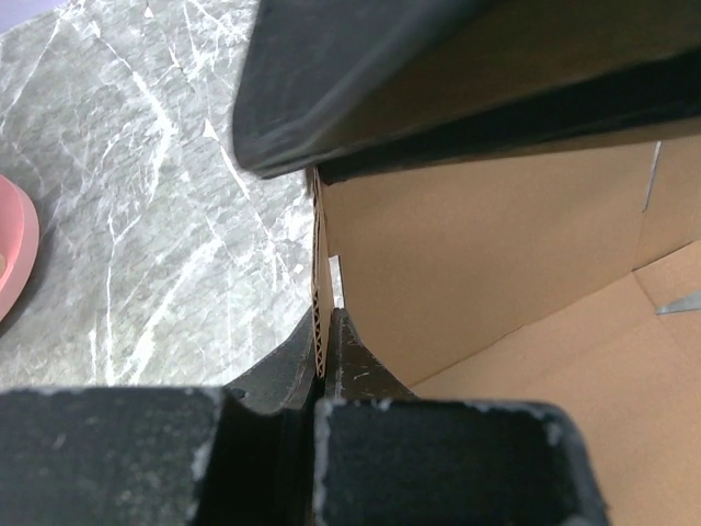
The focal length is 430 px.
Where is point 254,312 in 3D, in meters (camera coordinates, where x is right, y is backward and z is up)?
(-0.066, -0.300, -0.033)

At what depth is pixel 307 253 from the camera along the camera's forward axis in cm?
31.3

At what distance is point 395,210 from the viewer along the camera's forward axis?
160 millimetres

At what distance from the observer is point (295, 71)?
0.061 meters

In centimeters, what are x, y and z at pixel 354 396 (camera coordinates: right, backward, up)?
(0.1, -7.6, -2.3)

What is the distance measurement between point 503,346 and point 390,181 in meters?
0.154

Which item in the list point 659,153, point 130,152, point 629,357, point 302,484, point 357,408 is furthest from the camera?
point 130,152

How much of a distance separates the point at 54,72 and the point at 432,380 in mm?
480

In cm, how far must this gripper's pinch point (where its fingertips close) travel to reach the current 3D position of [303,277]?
15.7

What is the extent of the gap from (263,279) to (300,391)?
237 millimetres

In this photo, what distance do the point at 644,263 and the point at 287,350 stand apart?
27.9 cm

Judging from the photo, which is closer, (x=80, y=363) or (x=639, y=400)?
(x=639, y=400)

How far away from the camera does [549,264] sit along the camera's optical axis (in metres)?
0.244

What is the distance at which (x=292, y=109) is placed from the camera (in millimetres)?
62

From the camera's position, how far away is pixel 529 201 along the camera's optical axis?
20.2 centimetres

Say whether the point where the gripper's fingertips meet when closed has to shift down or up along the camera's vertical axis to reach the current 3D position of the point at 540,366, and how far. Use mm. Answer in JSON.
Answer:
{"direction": "down", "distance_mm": 42}

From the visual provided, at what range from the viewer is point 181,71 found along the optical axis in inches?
16.13

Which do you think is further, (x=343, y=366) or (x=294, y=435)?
(x=343, y=366)

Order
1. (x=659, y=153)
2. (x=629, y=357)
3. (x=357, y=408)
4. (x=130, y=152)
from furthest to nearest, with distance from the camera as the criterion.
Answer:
1. (x=130, y=152)
2. (x=629, y=357)
3. (x=659, y=153)
4. (x=357, y=408)

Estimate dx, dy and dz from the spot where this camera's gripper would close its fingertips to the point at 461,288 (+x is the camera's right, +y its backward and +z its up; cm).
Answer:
(6.1, -6.2, 0.6)

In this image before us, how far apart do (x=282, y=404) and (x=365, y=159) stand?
5.5 centimetres

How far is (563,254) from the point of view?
0.805ft

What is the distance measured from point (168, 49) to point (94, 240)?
213 mm

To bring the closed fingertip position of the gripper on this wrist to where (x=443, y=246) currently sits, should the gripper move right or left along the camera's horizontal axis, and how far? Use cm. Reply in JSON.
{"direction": "right", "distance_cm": 4.7}

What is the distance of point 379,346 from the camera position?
20.0 cm

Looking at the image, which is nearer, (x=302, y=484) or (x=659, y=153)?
(x=302, y=484)

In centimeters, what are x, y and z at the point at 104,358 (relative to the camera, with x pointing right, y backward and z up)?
(-17.4, -30.2, -6.6)
